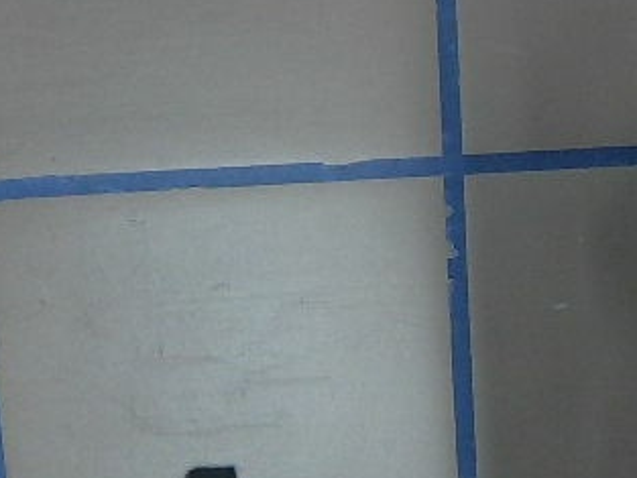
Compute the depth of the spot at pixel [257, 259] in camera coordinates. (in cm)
48.5 cm

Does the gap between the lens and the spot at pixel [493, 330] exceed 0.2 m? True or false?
true

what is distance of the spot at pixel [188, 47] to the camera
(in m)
0.472 m

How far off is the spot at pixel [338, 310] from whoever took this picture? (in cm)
48.4 cm

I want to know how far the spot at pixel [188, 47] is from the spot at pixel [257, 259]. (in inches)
4.4 in

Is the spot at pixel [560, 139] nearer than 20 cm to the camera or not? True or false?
false

